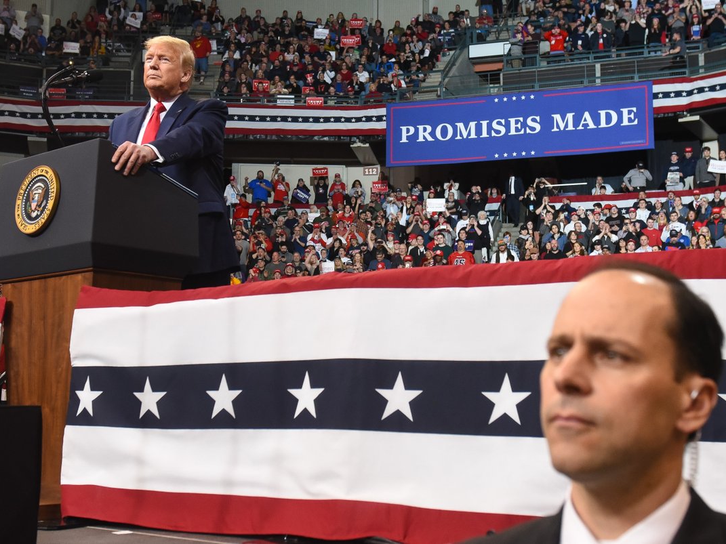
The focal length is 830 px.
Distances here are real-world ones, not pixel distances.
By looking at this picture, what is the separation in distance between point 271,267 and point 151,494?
11.0 m

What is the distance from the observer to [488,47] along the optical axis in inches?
805

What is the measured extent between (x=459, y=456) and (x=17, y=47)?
75.0 feet

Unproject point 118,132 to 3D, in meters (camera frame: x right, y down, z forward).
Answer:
(-0.92, -0.53, 3.11)

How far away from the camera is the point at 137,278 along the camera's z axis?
2.79 m

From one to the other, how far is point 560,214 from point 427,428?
11.9 metres

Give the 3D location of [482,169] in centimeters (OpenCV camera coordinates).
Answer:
(303, -260, 2086)

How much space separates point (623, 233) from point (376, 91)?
1028cm

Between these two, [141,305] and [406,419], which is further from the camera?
[141,305]

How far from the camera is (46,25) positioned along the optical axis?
23.4 metres

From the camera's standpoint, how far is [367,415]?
2127mm

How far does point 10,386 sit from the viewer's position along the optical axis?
2.76m

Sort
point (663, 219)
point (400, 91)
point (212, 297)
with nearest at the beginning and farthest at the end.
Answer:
point (212, 297)
point (663, 219)
point (400, 91)

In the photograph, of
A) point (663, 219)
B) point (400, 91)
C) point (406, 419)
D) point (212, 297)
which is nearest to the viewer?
point (406, 419)

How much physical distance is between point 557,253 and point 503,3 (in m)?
13.0

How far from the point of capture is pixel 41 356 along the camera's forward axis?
2.77m

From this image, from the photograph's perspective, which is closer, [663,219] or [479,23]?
[663,219]

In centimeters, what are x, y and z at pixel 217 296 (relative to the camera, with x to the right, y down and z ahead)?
(-43, 7, 247)

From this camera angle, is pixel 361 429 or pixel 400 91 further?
pixel 400 91

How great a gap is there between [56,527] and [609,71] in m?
17.9

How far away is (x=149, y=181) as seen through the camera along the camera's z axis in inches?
105

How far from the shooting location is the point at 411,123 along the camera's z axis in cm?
1897

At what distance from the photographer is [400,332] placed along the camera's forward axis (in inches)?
84.0
